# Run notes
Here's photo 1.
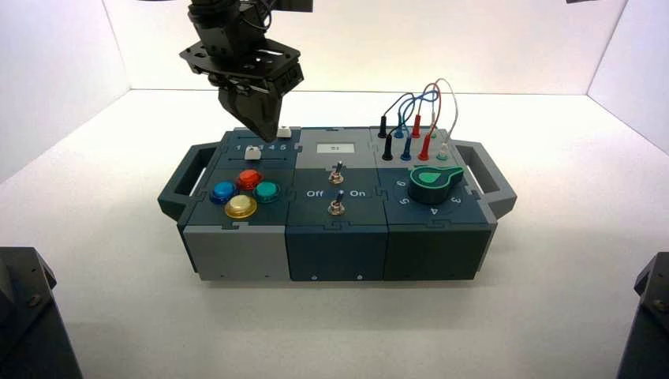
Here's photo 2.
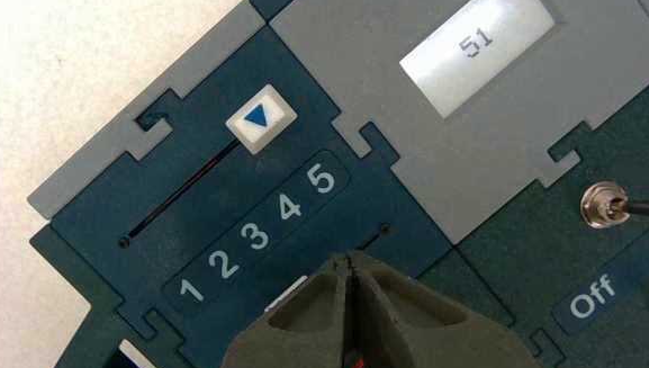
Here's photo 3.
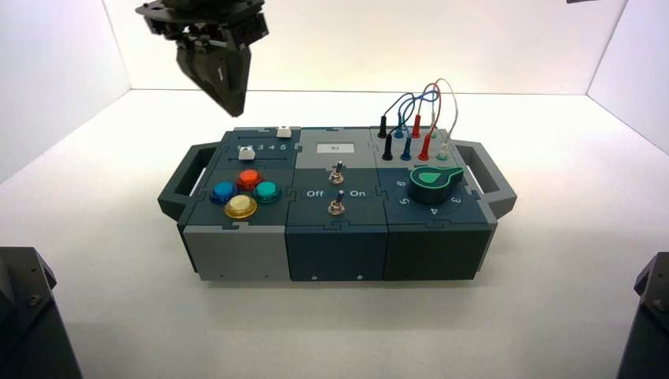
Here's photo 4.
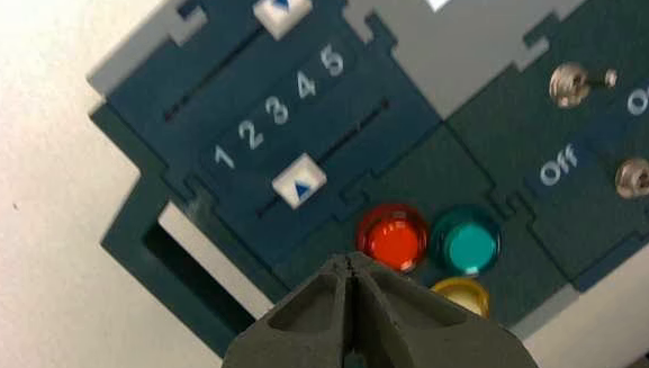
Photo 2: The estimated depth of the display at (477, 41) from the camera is 0.162 metres.
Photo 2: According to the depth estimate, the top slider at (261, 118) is 0.146 metres from the camera.
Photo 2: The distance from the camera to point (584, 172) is 0.171 metres.
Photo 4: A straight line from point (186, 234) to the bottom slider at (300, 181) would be 0.091 metres long.
